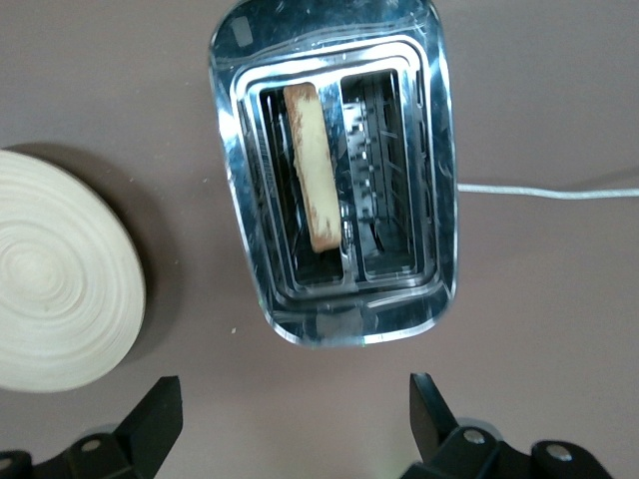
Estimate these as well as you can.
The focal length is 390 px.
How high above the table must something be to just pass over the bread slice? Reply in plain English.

It reaches 8.6 inches.

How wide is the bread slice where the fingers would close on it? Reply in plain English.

Just about 0.9 inches.

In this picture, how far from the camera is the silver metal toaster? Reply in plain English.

Roughly 9.5 inches from the viewpoint.

